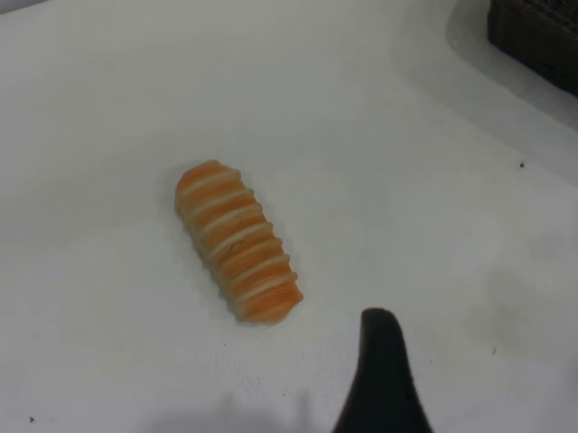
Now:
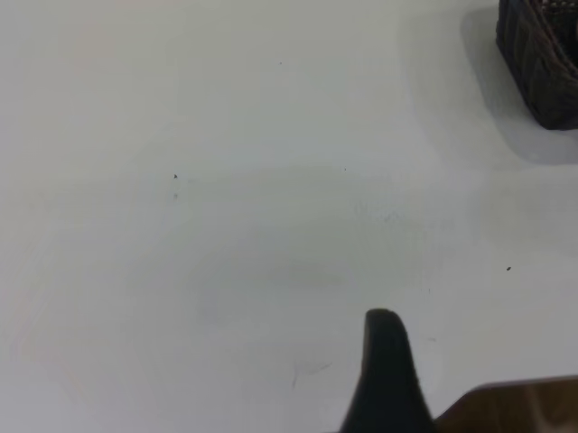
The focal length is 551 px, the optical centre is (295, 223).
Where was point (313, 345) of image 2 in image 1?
out of view
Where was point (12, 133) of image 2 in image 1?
out of view
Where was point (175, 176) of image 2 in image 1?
[29, 418]
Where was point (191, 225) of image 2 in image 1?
out of view
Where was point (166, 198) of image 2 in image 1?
out of view
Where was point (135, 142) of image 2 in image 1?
out of view
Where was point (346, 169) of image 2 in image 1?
[224, 343]
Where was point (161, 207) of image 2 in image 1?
out of view
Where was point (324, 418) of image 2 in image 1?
out of view
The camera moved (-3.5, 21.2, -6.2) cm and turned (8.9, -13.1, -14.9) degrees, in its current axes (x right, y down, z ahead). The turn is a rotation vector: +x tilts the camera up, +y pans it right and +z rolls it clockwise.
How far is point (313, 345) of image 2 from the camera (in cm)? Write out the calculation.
Same point in image 1: out of view, so can't triangulate
Depth by eye ≈ 42.7 cm
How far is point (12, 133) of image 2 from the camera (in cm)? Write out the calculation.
Same point in image 1: out of view, so can't triangulate
Depth by eye ≈ 52.0 cm
